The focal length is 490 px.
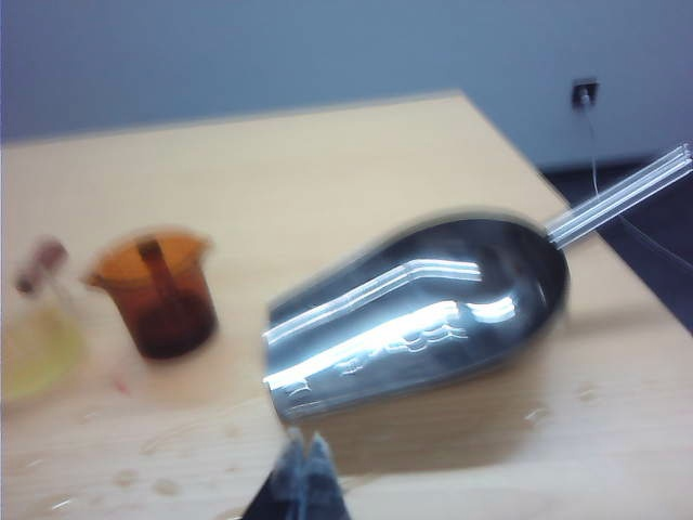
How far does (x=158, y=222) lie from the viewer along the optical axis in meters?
0.439

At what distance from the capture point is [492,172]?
1.539 feet

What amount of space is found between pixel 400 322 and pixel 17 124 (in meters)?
1.687

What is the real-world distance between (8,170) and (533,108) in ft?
5.457

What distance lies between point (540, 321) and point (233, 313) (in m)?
0.191

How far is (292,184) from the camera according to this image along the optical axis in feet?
1.574

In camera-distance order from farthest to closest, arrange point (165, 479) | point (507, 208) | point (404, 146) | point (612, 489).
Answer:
point (404, 146) → point (507, 208) → point (165, 479) → point (612, 489)

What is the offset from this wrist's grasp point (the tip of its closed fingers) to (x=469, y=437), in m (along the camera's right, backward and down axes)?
(0.065, -0.141, 0.048)

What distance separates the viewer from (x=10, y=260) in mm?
407

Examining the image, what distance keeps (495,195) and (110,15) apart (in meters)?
1.410

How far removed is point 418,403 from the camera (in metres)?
0.255

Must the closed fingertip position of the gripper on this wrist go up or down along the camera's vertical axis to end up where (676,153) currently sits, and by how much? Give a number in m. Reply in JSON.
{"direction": "up", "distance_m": 0.097}

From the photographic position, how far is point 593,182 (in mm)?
2006

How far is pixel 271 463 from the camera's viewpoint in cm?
23.3

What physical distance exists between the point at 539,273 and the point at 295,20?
1.421m

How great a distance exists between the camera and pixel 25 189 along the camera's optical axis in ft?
1.724

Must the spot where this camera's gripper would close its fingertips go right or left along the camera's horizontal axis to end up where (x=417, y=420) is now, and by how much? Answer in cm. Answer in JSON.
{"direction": "right", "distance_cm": 4.1}

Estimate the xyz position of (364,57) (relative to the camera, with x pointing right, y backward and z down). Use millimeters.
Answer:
(37, -1568, -637)

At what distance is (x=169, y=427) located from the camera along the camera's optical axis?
0.255 meters

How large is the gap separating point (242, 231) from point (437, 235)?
0.183 metres

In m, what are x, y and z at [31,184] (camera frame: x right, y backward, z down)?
(-0.345, -0.532, -0.079)

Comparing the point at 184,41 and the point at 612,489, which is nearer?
the point at 612,489

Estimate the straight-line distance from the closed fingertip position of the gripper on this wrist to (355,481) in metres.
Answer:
0.141

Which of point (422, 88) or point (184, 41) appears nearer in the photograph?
point (184, 41)

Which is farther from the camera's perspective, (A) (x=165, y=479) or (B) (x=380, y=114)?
(B) (x=380, y=114)

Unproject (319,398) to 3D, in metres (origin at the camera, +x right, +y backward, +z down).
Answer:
(-0.017, -0.261, 0.074)

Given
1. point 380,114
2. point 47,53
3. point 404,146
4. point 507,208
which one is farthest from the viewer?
point 47,53
